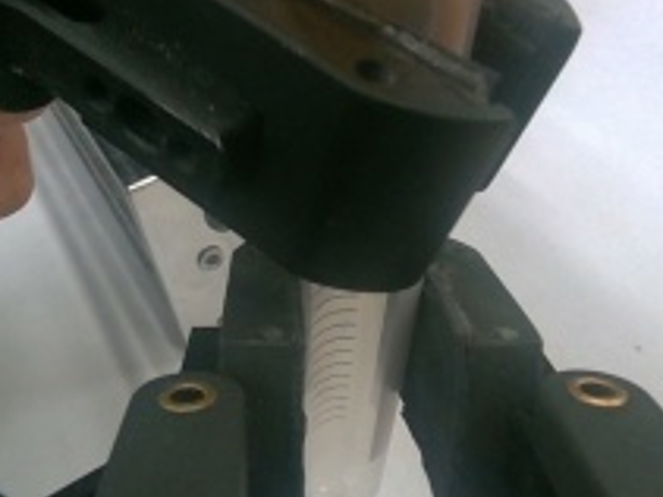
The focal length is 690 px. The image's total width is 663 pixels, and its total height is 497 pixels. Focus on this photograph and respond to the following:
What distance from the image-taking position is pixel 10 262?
274 mm

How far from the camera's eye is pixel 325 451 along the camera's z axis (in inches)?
4.00

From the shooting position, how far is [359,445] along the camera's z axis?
3.97 inches

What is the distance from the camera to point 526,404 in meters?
0.078

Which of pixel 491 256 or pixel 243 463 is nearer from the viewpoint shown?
pixel 243 463

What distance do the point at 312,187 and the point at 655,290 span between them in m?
0.205

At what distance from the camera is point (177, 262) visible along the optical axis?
20.3cm

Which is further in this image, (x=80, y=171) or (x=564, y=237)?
(x=80, y=171)

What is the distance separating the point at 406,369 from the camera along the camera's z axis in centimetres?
9.5

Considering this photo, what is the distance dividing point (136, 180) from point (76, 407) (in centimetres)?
8.7

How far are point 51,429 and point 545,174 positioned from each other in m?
0.207

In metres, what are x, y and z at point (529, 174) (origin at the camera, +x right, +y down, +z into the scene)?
(0.079, -0.029, 0.280)

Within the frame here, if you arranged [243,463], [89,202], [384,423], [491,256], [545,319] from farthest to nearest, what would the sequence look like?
[89,202] → [491,256] → [545,319] → [384,423] → [243,463]

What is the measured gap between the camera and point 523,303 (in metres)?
0.234

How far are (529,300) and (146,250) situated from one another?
0.128 m

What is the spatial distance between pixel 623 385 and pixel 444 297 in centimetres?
2.2

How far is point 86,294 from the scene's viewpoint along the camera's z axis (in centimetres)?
25.7

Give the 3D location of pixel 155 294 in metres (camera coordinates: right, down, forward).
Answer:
(-0.066, 0.017, 0.253)

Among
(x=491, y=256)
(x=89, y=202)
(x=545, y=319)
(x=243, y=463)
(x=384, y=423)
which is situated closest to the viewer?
(x=243, y=463)

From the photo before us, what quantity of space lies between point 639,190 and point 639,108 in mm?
53

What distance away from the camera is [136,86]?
62 mm

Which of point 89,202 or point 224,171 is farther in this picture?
point 89,202

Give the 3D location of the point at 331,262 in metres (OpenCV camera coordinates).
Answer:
(0.000, 0.001, 0.066)
